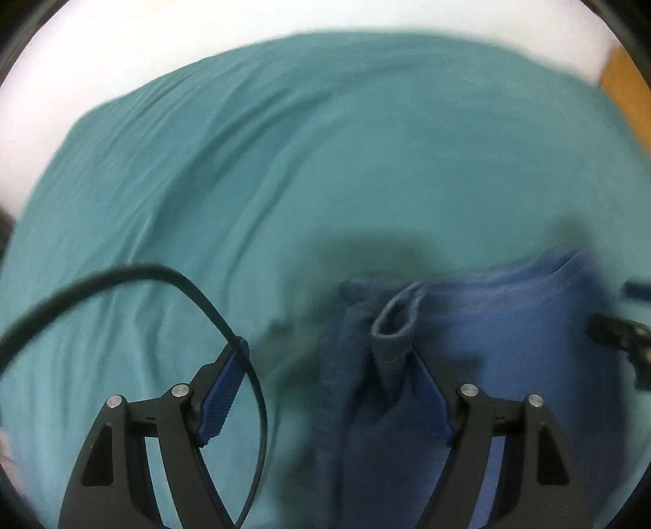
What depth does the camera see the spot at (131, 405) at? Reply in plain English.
Approximately 5.7 centimeters.
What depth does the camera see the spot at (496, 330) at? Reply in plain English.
Approximately 11.7 centimeters.
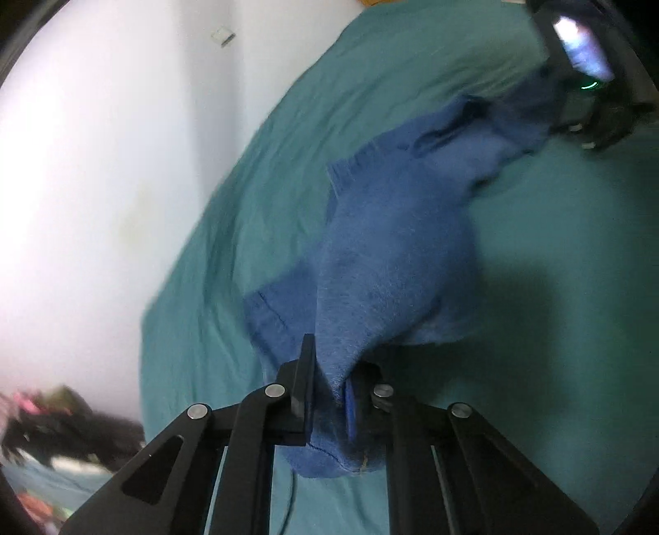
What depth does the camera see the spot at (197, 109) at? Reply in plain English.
Approximately 71.3 centimeters.
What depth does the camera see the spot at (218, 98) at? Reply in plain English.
Approximately 73.2 centimeters.
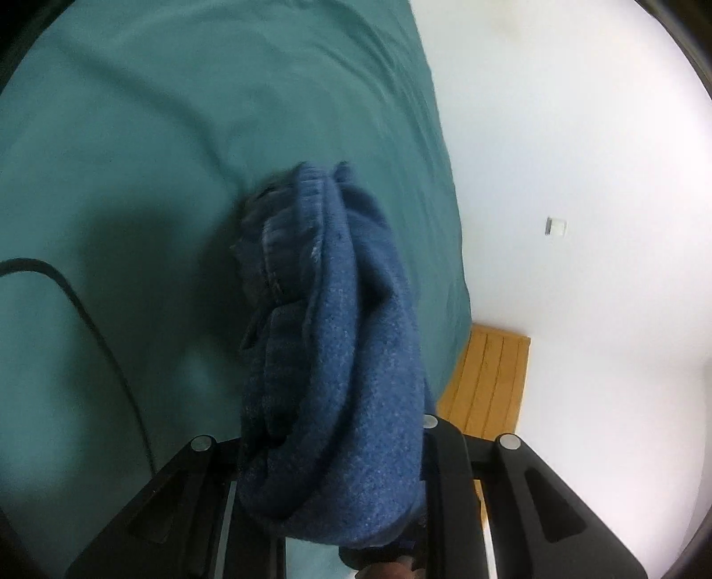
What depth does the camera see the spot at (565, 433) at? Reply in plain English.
Approximately 101.9 centimeters.
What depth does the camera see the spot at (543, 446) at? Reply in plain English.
Approximately 103.3 centimeters.
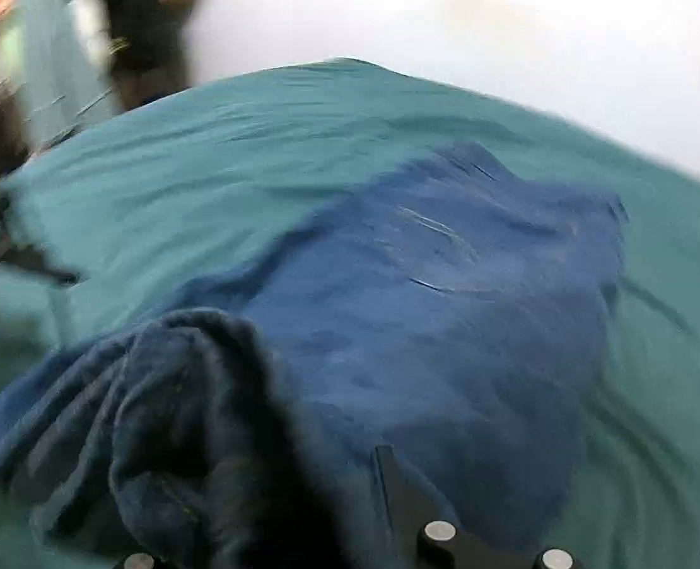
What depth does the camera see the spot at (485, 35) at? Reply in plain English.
Approximately 67.1 centimeters.
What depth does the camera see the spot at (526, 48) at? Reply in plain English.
Approximately 63.7 centimeters.
